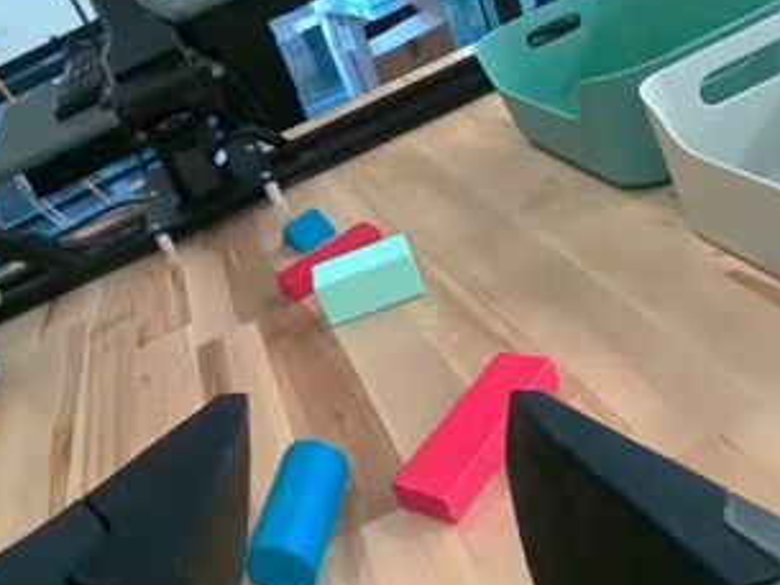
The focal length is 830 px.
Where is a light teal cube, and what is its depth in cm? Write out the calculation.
Position in the image: (364, 282)
Opposite edges: (317, 298), (413, 263)
Apparent span = √((413 − 317)² + (298 − 263)²) = 102 px
Real span ≈ 6.2 cm
Depth = focal length × real span / apparent span = 830 × 6.2 / 102 = 50.5 cm
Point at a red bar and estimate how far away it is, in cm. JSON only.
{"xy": [456, 461], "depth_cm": 34.3}
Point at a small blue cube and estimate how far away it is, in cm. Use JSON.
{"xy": [308, 231], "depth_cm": 63.3}
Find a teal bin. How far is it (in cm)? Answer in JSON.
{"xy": [569, 60], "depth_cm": 65.1}
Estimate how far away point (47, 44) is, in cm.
334.7
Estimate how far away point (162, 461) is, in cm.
8.4
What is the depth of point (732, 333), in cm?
36.8
